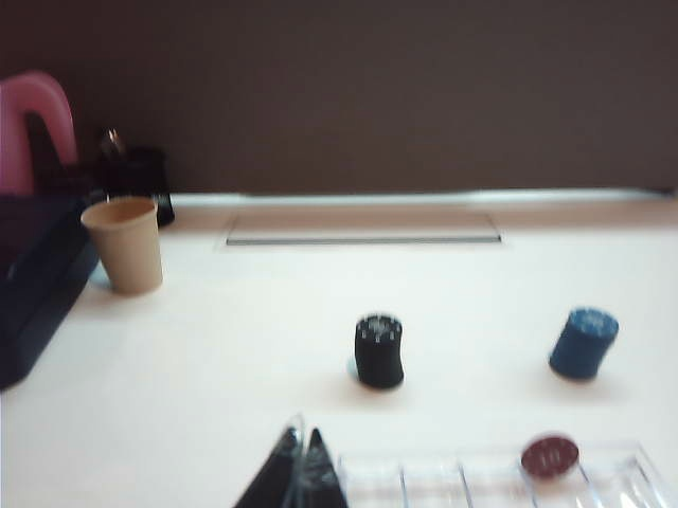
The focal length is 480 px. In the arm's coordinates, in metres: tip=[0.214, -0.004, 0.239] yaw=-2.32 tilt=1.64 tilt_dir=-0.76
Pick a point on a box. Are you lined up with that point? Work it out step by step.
Box: at (424, 481)
Going straight down, the gripper lands: below the image
Offset right in the image ≈ 0.049 m
Offset up in the image ≈ 0.162 m
Image right, in the arm's axes = (cos(yaw), sin(yaw)) = (cos(-2.32), sin(-2.32)) = (-0.681, -0.732)
Image up, in the arm's axes = (-sin(yaw), cos(yaw)) = (0.732, -0.681)
Move = offset right × image right + offset up × image up = 0.049 × (-0.681, -0.732) + 0.162 × (0.732, -0.681) = (0.085, -0.146) m
Goal = tip + move = (0.214, -0.004) + (0.085, -0.146) = (0.299, -0.150) m
Distance to move = √(0.085² + (-0.146)²) = 0.169 m
Lined up (within 0.02 m)? 0.169 ≥ 0.02, so no
